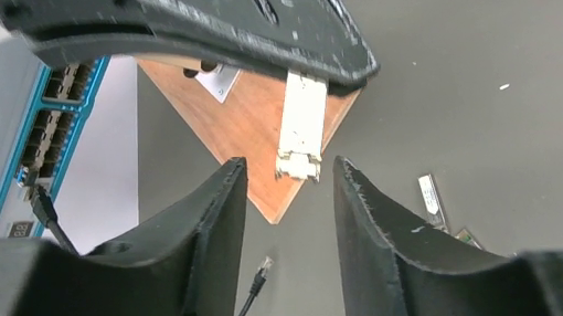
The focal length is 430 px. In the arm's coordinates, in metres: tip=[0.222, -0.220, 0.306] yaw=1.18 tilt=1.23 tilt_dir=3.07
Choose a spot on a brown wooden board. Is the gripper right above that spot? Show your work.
Brown wooden board: at (240, 126)
Going straight down, the gripper lands at: (526, 194)
Error right in the image: about -0.325 m
Error up in the image: about 0.100 m
Image right, in the arm's axes = (cos(yaw), sin(yaw)) = (cos(1.18), sin(1.18)) = (0.381, 0.925)
Image up, in the arm's axes = (-sin(yaw), cos(yaw)) = (-0.925, 0.381)
Move = error right * image right + error up * image up = -0.325 * (0.381, 0.925) + 0.100 * (-0.925, 0.381) = (-0.216, -0.263) m
Goal = tip + move = (0.222, -0.220) + (-0.216, -0.263) = (0.006, -0.483) m
Distance to move = sqrt((-0.216)^2 + (-0.263)^2) = 0.340 m
Lined up (within 0.02 m)? 0.340 >= 0.02, so no
